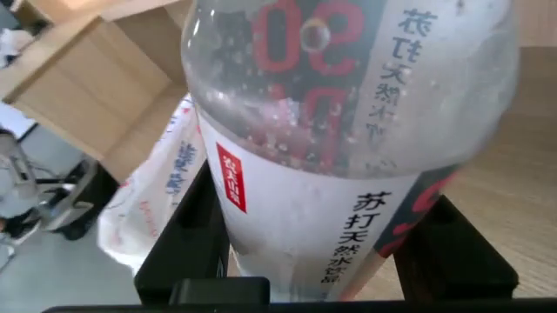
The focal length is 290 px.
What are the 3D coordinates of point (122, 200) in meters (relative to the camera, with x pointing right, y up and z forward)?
(-0.256, -0.076, 0.466)

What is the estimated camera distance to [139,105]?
89.6 cm

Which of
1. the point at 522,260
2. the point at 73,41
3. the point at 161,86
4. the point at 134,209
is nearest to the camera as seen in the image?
the point at 522,260

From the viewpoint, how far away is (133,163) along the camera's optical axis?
0.746 m

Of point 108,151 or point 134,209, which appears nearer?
point 134,209

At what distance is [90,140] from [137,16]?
0.388m

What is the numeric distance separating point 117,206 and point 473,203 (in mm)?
501

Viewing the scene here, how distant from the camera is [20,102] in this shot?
2.384ft

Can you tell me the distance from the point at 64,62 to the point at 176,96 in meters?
0.294

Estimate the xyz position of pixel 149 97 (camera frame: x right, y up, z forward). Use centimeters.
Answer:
(-41.0, 18.2, 90.7)

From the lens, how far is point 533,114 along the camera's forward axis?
333mm

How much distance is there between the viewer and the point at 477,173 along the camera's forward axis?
1.061ft

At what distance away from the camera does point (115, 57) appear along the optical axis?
826 millimetres

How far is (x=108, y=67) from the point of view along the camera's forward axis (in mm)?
822

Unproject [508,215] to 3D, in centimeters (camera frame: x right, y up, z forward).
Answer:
(23.4, -6.2, 28.5)

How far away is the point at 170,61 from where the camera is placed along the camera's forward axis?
2.966ft

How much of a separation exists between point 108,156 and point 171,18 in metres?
0.468

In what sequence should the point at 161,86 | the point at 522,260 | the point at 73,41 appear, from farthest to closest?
the point at 161,86, the point at 73,41, the point at 522,260

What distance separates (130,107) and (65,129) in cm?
18.2

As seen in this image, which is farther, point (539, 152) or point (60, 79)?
point (60, 79)

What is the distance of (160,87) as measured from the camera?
0.920 meters

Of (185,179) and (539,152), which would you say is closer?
(539,152)

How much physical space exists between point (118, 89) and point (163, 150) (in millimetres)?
476
